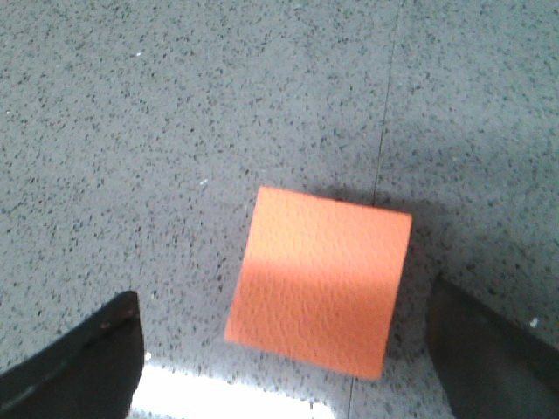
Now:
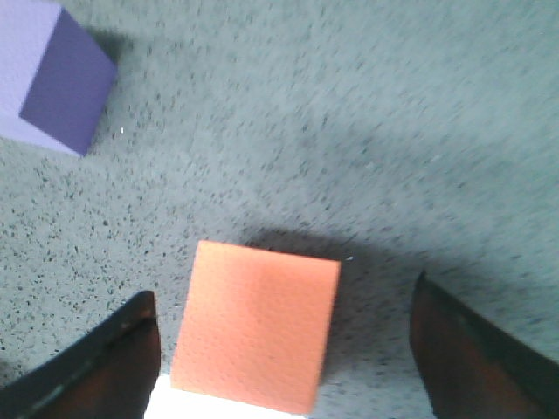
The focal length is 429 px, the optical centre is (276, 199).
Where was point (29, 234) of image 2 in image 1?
out of view
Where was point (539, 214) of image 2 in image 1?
[213, 93]
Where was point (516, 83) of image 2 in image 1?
out of view
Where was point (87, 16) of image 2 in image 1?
out of view
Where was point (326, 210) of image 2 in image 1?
[41, 109]
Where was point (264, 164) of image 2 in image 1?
out of view
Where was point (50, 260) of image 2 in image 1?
out of view
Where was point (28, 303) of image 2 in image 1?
out of view
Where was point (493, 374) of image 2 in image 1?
on the gripper
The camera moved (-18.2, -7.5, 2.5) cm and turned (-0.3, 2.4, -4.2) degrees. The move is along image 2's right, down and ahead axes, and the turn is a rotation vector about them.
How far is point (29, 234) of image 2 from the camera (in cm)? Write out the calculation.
Match in image 1: out of view, so can't triangulate
Estimated depth ≈ 25.4 cm
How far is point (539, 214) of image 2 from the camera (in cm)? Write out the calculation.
Match in image 1: (213, 93)
Lens distortion: small
With the camera's turn undone = (213, 93) rotated by (0.3, -2.4, 4.2) degrees = (203, 85)
Disparity in x = 203 − 539 = -336 px
Pixels from centre = 203 − 276 = -73 px
Depth = (focal length × move right − pixels from centre × move ahead) ÷ disparity = (429 × (-18.2) − (-73) × 2.5) ÷ (-336) = (-7807.8 − (-182.5)) ÷ (-336) = -7625.3 ÷ (-336) = 22.7 cm
